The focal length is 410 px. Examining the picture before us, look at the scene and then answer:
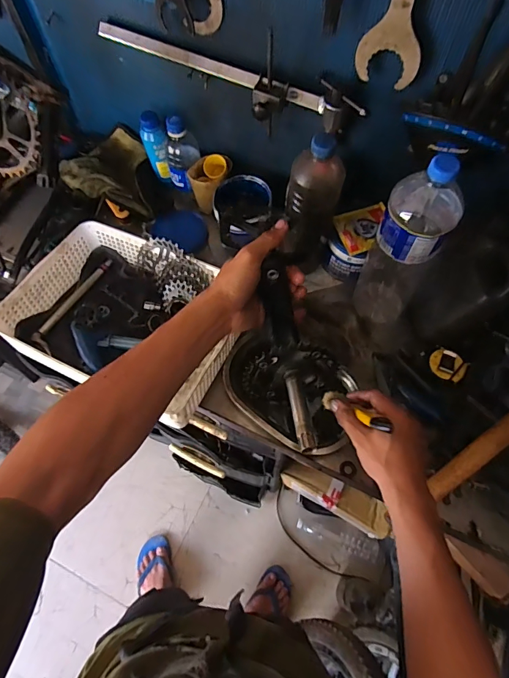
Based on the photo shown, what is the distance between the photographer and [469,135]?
0.491 meters

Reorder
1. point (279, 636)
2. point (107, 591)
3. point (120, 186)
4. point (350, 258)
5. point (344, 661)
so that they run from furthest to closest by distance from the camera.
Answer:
point (107, 591)
point (344, 661)
point (120, 186)
point (350, 258)
point (279, 636)

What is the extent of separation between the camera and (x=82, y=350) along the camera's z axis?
2.003 feet

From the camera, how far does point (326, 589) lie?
48.91 inches

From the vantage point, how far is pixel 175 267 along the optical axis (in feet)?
2.214

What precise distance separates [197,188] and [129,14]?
259 mm

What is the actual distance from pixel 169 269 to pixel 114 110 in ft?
1.149

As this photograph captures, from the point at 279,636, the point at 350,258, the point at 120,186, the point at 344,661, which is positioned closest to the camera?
the point at 279,636

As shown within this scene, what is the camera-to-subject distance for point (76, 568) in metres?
1.277

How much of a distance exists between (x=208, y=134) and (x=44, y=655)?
57.48 inches

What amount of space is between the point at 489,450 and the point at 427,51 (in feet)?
1.599

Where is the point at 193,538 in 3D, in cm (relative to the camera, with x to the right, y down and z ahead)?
(-19.7, 63.9, 131.7)

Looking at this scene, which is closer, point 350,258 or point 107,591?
point 350,258

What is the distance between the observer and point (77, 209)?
78.2cm

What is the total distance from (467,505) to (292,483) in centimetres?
49.2

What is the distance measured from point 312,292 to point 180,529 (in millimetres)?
976

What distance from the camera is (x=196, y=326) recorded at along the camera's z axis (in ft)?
1.457

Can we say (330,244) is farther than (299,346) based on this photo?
Yes

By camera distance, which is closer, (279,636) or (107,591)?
(279,636)

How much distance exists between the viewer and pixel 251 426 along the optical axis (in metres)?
0.621

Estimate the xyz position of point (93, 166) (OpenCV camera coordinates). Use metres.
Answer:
(-0.320, -0.344, 0.820)

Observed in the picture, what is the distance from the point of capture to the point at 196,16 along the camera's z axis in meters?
0.551

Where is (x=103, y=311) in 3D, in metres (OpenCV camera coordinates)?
(-0.253, -0.047, 0.689)
